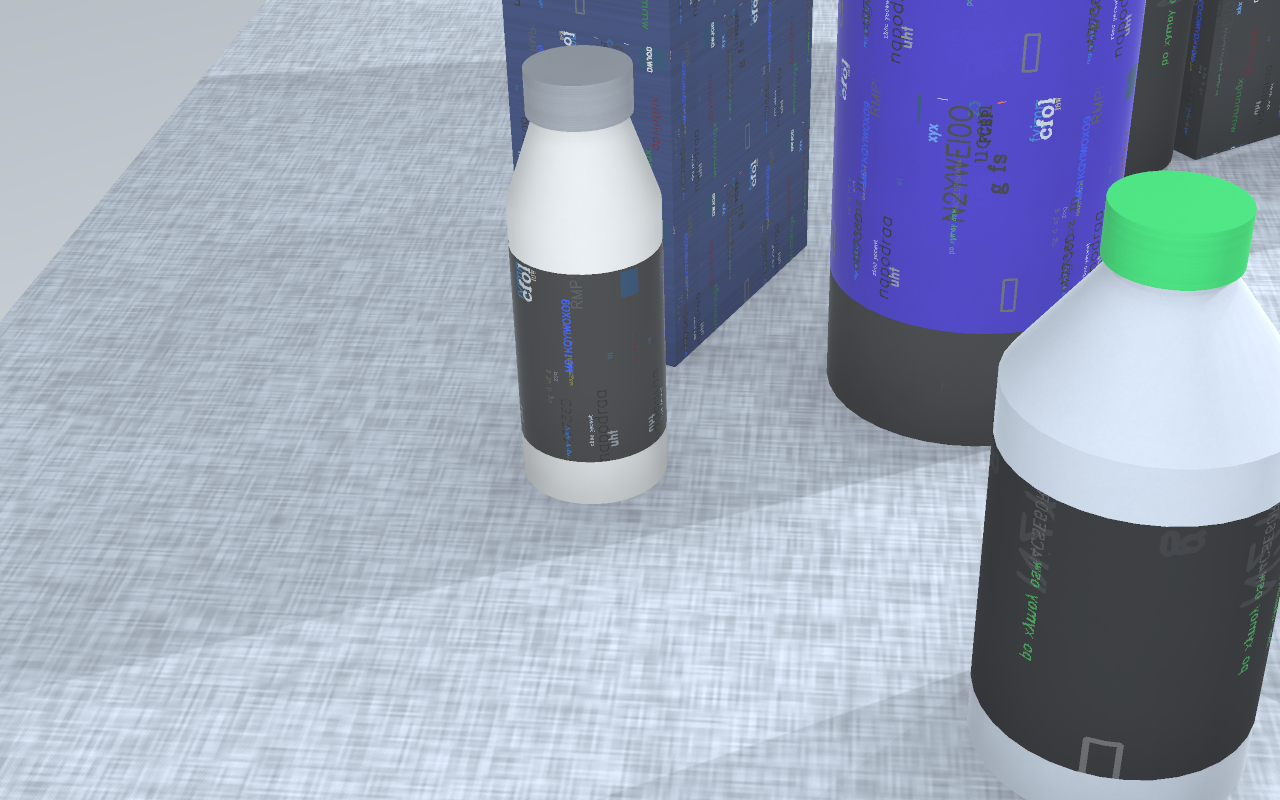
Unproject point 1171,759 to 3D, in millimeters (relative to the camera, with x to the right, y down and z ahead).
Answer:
(120, 82, 410)

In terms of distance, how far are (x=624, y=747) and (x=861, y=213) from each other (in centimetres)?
18.3

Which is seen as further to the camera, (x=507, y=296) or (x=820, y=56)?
(x=820, y=56)

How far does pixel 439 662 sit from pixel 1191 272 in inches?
8.69

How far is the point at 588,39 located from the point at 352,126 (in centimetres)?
25.2

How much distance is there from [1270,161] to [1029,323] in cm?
24.9

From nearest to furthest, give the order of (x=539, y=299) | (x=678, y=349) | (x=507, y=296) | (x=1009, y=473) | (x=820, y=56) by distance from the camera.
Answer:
(x=1009, y=473) → (x=539, y=299) → (x=678, y=349) → (x=507, y=296) → (x=820, y=56)

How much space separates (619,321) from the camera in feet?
1.665

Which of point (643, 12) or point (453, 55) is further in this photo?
point (453, 55)

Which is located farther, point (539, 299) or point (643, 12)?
point (643, 12)

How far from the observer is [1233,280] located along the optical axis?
37.0 centimetres

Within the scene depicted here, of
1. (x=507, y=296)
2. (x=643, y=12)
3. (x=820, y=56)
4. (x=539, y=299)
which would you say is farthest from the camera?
(x=820, y=56)

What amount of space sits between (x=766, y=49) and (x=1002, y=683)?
0.857ft

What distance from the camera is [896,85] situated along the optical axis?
50.9 cm

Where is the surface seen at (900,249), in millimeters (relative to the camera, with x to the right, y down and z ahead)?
(77, -44, 534)

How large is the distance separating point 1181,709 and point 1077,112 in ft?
0.595

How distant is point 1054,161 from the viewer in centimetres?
51.1

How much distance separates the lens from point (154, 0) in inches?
123.85

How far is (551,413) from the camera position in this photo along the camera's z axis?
1.721 ft

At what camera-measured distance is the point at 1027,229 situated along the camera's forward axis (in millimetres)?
520

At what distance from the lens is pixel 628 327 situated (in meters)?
0.510

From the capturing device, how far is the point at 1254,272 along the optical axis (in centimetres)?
65.0

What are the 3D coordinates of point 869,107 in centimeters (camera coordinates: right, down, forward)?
(6.6, -8.4, 52.1)
